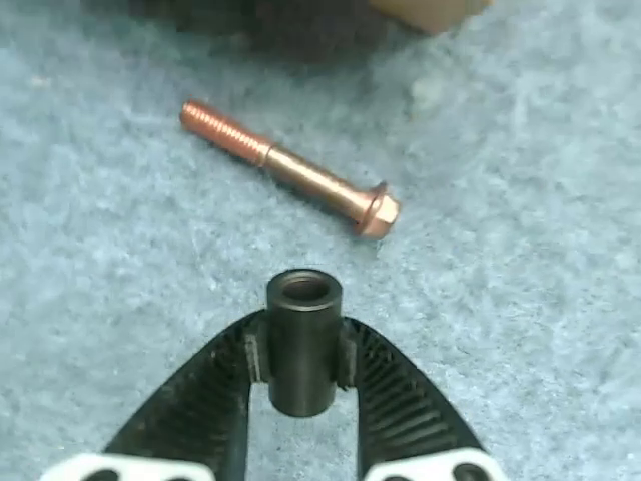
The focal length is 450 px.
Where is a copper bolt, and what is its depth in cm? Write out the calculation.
Location: (290, 170)
Endpoints: (192, 99), (393, 222)
Apparent size = √((393 − 192)² + (222 − 99)²) = 236 px
Actual size ≈ 7.4 cm
Distance from the camera = focal length × actual size / apparent size = 450 × 7.4 / 236 = 14.1 cm
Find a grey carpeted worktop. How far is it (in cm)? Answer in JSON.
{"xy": [521, 302], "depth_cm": 16.6}
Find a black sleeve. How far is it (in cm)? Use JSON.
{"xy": [304, 345], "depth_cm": 10.9}
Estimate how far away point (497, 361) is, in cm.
17.5
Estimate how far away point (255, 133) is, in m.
0.143
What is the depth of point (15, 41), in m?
0.138
